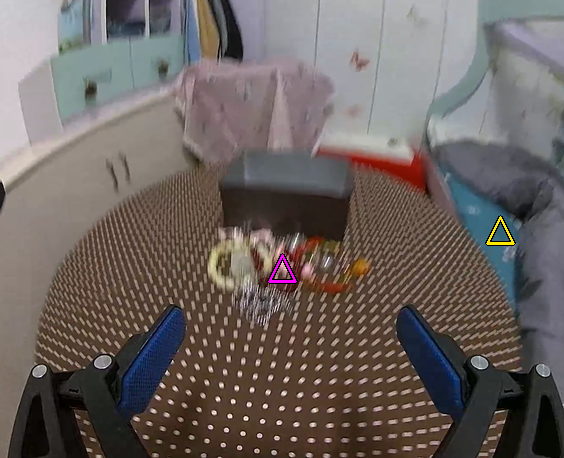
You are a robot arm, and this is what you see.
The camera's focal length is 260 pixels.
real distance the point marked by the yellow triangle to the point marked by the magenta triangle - 96.9cm.
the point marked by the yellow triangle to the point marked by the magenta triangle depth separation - 49.3cm.
